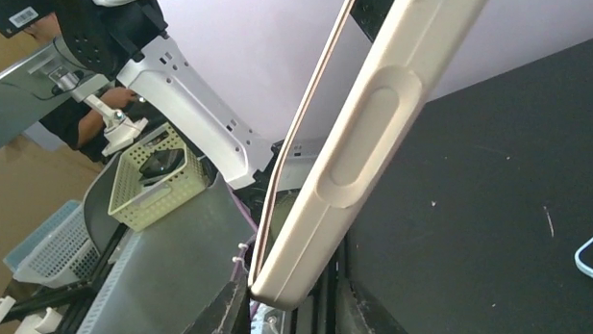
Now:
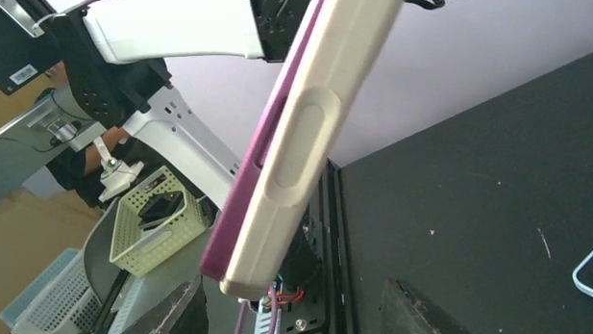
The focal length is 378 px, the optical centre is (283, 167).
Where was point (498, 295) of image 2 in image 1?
[495, 270]
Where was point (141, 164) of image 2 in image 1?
[145, 120]
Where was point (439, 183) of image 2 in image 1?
[446, 155]
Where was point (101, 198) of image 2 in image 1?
[104, 153]
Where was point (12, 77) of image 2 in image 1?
[11, 19]
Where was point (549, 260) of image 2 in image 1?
[552, 239]
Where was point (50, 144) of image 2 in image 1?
[51, 93]
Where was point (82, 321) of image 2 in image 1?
[81, 270]
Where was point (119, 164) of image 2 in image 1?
[124, 117]
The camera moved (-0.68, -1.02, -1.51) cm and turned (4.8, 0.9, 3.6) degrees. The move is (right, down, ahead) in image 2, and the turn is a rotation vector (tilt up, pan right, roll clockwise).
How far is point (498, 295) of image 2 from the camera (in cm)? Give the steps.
Match in image 1: (495, 270)
Lens distortion: small
Without the rotation = (495, 270) rotated by (-4.8, -0.9, -3.6) degrees = (500, 290)
Shift in y = 290 - 295 = -5 px, too small to triangulate
Depth by eye ~ 39.7 cm
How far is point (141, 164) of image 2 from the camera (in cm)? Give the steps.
Match in image 1: (145, 120)
Lens distortion: small
Without the rotation = (145, 120) rotated by (-4.8, -0.9, -3.6) degrees = (137, 161)
Shift in x = 137 - 141 = -4 px, too small to triangulate
Depth by eye ~ 145.6 cm
